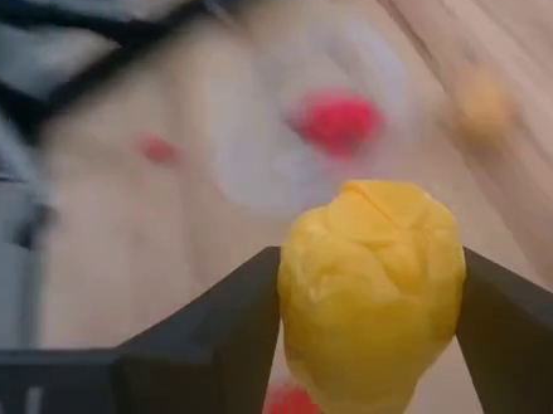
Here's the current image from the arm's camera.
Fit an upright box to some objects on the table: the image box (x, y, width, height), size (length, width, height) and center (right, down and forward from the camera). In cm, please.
1. yellow object: [452, 67, 62, 76]; [7.3, 4.0, 3.4]; [16.0, -8.3, 29.5] cm

